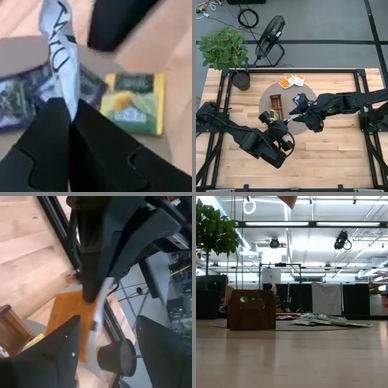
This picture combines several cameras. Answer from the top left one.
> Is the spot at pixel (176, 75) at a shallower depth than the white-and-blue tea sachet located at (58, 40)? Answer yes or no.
no
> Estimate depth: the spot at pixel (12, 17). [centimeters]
55.7 cm
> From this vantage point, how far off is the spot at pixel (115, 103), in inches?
17.6 in
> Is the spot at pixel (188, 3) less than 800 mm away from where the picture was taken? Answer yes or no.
yes
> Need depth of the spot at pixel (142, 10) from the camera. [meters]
0.114 m
